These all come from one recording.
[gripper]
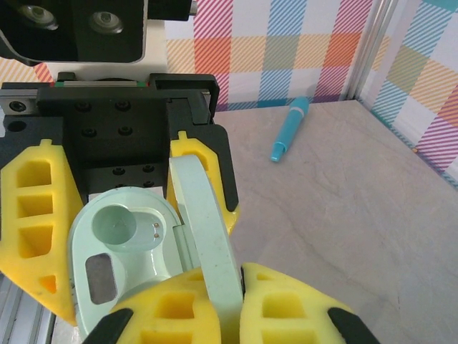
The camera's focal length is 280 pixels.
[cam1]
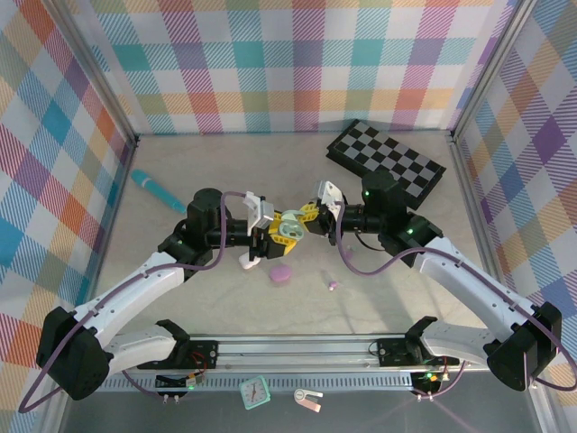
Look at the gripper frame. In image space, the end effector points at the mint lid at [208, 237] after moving up.
